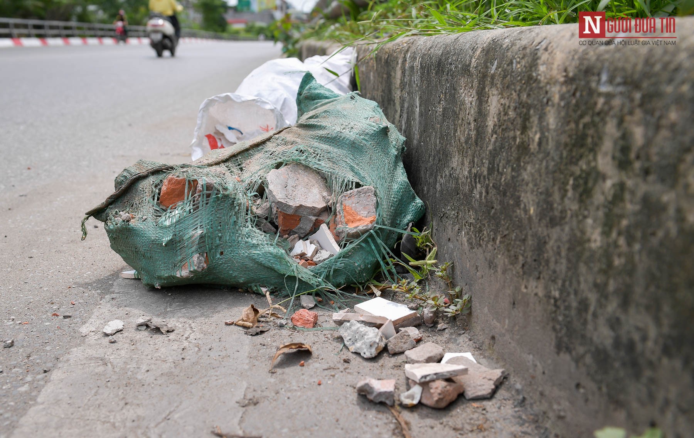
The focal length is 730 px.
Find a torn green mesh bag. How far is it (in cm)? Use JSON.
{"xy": [238, 198], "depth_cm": 126.7}
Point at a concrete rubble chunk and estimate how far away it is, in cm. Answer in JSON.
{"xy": [297, 198], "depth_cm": 130.6}
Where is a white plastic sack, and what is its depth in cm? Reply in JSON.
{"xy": [266, 100], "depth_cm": 176.1}
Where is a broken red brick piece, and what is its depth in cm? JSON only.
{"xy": [356, 212], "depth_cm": 128.2}
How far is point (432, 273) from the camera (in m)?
1.273
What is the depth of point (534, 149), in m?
0.931
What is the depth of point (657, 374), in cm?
77.0
